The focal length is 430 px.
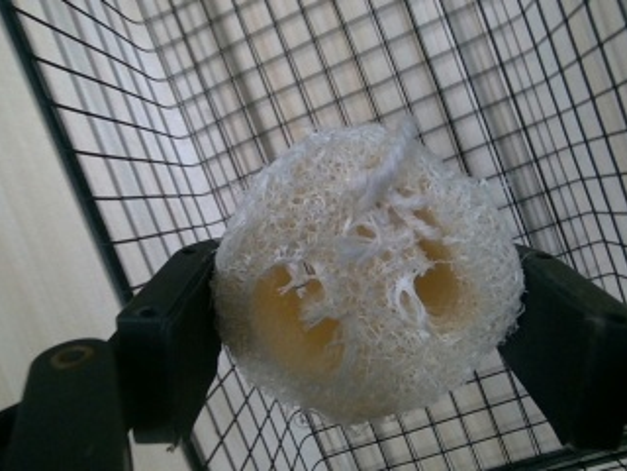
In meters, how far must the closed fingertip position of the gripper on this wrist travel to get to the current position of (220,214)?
0.093

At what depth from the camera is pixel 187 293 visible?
0.074m

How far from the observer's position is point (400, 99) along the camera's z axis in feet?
0.565

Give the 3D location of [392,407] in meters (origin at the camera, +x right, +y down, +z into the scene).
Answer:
(0.014, 0.030, 0.075)

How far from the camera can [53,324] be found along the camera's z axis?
20.6 cm

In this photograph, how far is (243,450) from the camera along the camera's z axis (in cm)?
20.0

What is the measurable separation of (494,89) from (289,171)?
13.6 centimetres

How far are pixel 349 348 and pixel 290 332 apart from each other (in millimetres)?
10

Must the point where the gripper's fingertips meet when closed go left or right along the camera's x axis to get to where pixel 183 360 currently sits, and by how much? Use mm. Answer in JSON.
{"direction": "left", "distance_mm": 31}

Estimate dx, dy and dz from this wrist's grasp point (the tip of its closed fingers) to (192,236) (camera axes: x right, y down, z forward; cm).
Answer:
(-6.4, -0.6, 7.9)

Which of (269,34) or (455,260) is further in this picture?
(269,34)

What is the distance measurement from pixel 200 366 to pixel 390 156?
0.167 feet

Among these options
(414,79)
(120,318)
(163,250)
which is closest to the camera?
(120,318)

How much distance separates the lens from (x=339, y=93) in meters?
0.176

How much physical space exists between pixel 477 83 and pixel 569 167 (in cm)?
4.9

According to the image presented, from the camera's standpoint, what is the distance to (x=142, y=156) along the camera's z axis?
0.191 metres

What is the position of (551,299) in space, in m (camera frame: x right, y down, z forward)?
(0.041, 0.011, 0.073)

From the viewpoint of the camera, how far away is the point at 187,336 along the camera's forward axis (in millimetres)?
72

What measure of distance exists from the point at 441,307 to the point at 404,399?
1.8cm

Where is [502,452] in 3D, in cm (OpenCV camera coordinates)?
(8.3, 9.5, 18.4)

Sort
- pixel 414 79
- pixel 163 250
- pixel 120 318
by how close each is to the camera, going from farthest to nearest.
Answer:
pixel 163 250 > pixel 414 79 > pixel 120 318

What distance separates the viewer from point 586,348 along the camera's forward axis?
0.065 m

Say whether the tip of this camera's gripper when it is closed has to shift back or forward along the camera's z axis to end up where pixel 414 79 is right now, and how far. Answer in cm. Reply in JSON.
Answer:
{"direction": "forward", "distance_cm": 5.9}

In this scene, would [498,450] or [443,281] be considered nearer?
[443,281]

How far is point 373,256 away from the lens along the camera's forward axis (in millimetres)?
68

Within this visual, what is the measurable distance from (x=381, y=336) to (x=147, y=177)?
6.07 inches
